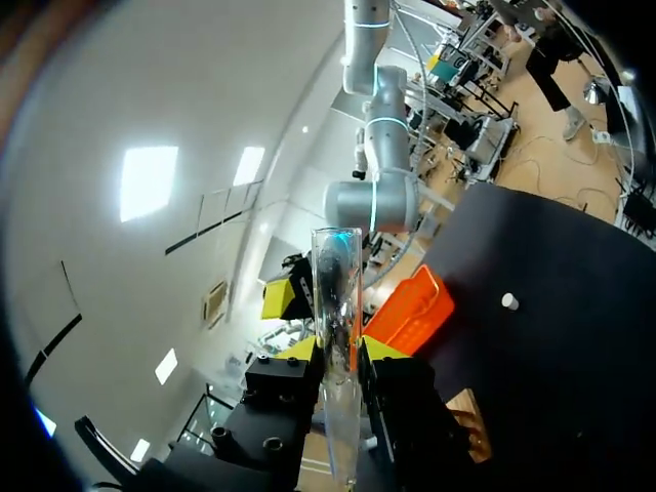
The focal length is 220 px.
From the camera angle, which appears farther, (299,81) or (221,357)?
(221,357)

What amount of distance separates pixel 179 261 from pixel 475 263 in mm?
2890

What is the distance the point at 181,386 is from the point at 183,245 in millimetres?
3548

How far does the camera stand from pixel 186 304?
2693 mm

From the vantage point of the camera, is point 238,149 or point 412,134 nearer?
point 238,149

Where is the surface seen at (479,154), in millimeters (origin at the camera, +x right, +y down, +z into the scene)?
(1244, -908, 1474)

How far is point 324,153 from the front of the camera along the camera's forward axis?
4.67m

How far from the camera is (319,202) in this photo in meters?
5.15

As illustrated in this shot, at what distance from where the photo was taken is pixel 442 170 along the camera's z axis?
291.7 cm

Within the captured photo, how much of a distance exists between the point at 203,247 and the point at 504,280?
3233 millimetres

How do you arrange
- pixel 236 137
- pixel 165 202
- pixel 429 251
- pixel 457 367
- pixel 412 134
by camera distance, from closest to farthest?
pixel 457 367 → pixel 429 251 → pixel 165 202 → pixel 236 137 → pixel 412 134

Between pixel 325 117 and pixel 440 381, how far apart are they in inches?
210.57

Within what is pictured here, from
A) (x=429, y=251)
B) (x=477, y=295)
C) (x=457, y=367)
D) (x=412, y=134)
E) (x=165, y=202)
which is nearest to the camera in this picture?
(x=457, y=367)

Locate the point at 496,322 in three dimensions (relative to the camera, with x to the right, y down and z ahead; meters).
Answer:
(0.263, 0.109, 0.280)

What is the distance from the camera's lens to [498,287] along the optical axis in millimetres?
312

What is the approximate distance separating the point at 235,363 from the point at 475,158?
5.32 meters

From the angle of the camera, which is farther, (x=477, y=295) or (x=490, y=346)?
(x=477, y=295)

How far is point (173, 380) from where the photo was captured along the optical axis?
278.4 centimetres

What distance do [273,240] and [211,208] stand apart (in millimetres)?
3321

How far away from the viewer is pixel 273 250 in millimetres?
5894

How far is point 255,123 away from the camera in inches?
91.31

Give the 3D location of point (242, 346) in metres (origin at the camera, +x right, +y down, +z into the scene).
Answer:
(-2.312, 2.175, 4.569)

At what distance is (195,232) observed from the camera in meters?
2.30
